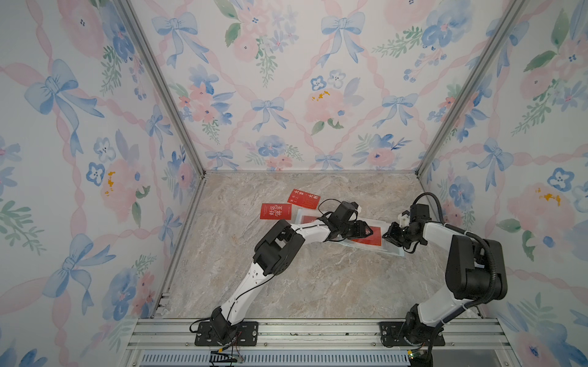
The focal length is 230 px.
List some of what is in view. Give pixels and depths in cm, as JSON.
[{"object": "red card", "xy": [297, 197], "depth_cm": 111.5}]
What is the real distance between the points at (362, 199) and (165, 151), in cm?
89.9
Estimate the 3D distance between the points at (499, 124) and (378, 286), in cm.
70.5
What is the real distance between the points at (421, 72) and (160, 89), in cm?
100.1
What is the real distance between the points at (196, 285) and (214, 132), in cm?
67.3
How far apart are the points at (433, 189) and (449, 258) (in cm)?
73.9
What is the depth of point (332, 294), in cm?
84.1
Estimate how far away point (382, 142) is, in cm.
112.9
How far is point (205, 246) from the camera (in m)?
0.958
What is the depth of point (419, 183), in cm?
124.4
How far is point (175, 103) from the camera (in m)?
0.962
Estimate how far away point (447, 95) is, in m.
0.943
